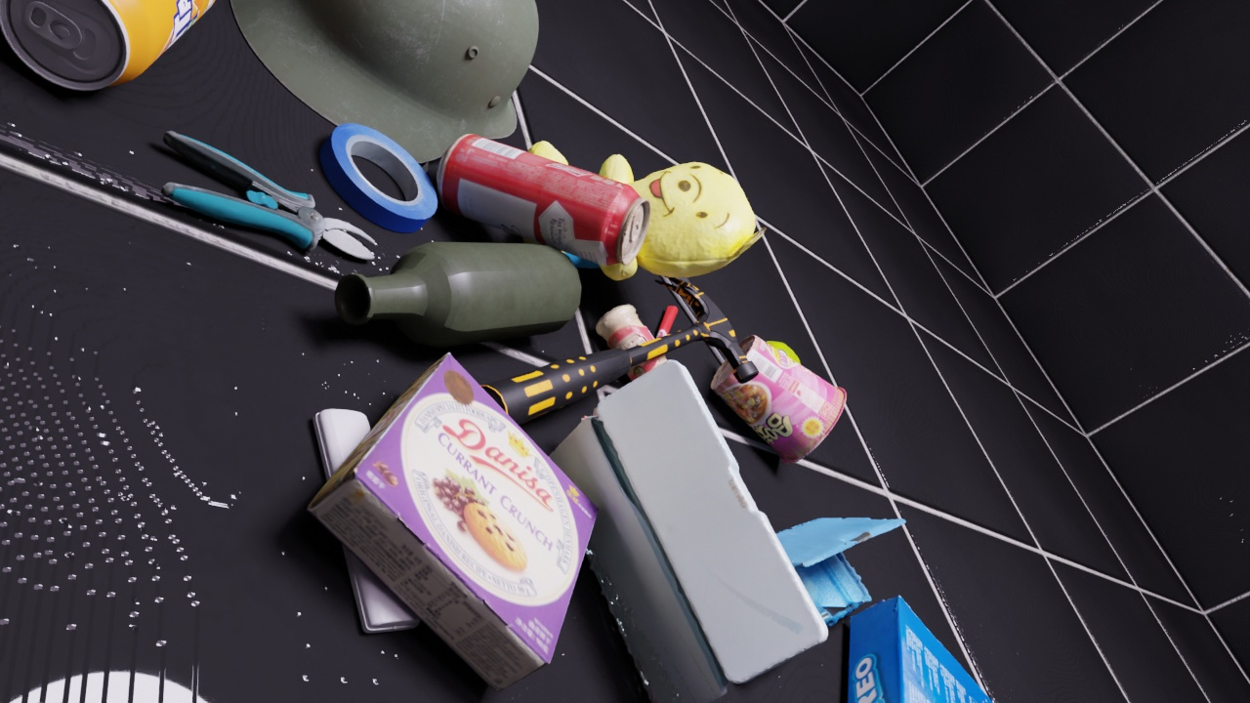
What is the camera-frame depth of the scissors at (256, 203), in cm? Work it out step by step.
Opposite edges: (169, 147), (373, 238)
True size parallel to the image plane: about 14.4 cm
Size in pixels = sqrt((373 - 169)^2 + (238 - 147)^2) = 223 px
Focal length: about 900 px
Depth = focal length * true size / size in pixels = 900 * 14.4 / 223 = 58.1 cm
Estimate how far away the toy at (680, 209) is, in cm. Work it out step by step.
Opposite edges: (601, 165), (763, 232)
True size parallel to the image plane: about 15.9 cm
Size in pixels = sqrt((763 - 601)^2 + (232 - 165)^2) = 175 px
Depth = focal length * true size / size in pixels = 900 * 15.9 / 175 = 81.8 cm
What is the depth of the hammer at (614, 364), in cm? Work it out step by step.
Opposite edges: (482, 385), (737, 340)
True size parallel to the image plane: about 20.7 cm
Size in pixels = sqrt((737 - 482)^2 + (385 - 340)^2) = 259 px
Depth = focal length * true size / size in pixels = 900 * 20.7 / 259 = 71.9 cm
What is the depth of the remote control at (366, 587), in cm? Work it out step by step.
Opposite edges: (336, 408), (392, 632)
True size parallel to the image plane: about 12.6 cm
Size in pixels = sqrt((392 - 336)^2 + (632 - 408)^2) = 231 px
Depth = focal length * true size / size in pixels = 900 * 12.6 / 231 = 49.1 cm
